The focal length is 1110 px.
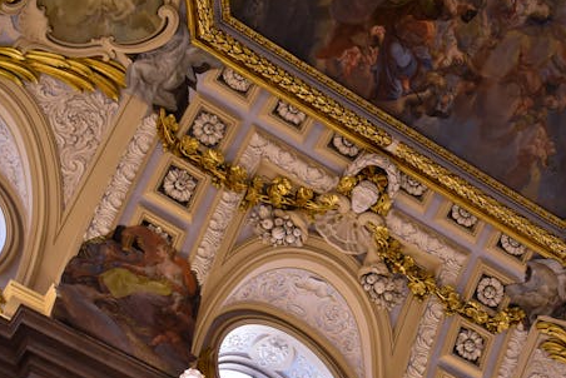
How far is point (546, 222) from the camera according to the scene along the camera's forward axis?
15.6 m

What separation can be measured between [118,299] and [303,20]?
14.2 ft

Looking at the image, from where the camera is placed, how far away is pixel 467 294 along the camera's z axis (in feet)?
50.1

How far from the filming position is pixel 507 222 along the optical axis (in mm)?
15369

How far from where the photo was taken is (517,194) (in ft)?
50.7

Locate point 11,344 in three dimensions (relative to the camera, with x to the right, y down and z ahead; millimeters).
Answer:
(-2713, 1563, 11172)

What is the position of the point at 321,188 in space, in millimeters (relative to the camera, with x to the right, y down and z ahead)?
(506, -8, 14635)

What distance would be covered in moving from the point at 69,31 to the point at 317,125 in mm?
3395

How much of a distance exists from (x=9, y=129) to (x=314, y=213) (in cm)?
399

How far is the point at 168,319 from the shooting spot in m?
12.6

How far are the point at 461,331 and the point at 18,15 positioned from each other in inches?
280

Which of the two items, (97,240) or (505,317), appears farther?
(505,317)

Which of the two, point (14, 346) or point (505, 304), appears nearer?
point (14, 346)

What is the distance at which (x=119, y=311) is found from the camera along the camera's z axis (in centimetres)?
1229

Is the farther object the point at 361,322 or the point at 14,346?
the point at 361,322

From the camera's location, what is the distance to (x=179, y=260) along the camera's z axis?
13435 millimetres

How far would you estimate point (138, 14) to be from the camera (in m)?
13.5

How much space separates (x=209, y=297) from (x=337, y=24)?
3.85 meters

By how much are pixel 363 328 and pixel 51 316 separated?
459 centimetres

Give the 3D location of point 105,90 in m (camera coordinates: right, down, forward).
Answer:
(-2.15, -1.19, 13.61)

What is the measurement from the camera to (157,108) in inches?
546
